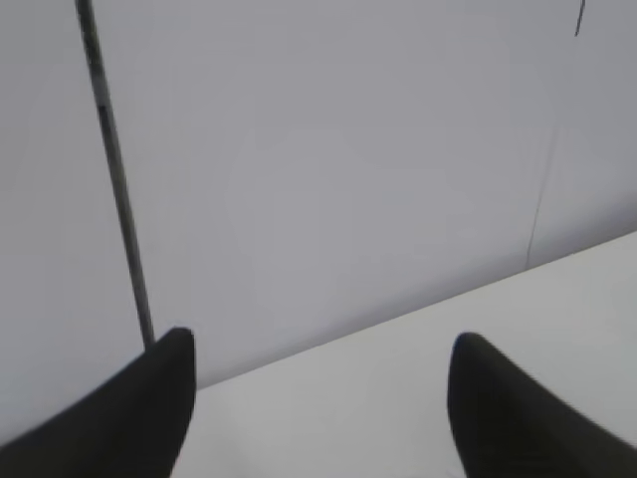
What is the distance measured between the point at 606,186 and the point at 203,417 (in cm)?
49.8

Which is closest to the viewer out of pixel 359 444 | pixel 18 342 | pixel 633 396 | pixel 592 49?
pixel 18 342

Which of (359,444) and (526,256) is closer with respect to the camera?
(359,444)

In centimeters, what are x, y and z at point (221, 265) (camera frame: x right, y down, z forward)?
(-6.8, 3.0, 34.1)

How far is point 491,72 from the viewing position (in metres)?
0.39

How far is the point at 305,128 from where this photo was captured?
32.7 cm

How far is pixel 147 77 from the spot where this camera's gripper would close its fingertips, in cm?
20.3

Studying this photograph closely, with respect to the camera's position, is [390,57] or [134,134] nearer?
[134,134]

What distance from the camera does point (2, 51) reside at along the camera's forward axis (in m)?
0.23

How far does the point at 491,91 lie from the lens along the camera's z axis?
0.40 metres

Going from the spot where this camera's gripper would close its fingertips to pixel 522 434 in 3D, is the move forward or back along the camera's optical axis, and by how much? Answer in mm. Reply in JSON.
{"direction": "back", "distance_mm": 36}

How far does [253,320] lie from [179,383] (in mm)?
280

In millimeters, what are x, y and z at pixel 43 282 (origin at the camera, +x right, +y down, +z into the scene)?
(-159, 35, 286)

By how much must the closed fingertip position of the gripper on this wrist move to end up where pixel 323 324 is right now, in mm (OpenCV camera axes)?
(3, 56, 303)

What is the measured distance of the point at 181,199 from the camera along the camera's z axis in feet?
1.00

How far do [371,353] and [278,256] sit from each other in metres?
0.12

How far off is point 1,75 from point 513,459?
0.26 meters

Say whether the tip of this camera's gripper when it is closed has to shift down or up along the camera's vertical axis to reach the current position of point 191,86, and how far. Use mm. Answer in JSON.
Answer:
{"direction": "up", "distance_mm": 109}

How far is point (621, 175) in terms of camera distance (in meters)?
0.57

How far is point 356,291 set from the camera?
42.7 cm

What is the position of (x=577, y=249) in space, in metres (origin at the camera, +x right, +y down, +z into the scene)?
(0.312, 0.033, 0.594)

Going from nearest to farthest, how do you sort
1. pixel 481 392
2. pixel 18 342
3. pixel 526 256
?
pixel 481 392
pixel 18 342
pixel 526 256

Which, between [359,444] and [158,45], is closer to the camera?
[158,45]

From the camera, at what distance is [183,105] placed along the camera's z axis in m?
0.28

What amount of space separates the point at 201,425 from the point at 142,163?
7.25 inches

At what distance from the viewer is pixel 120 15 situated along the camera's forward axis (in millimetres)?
247

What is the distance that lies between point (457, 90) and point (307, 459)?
287 millimetres
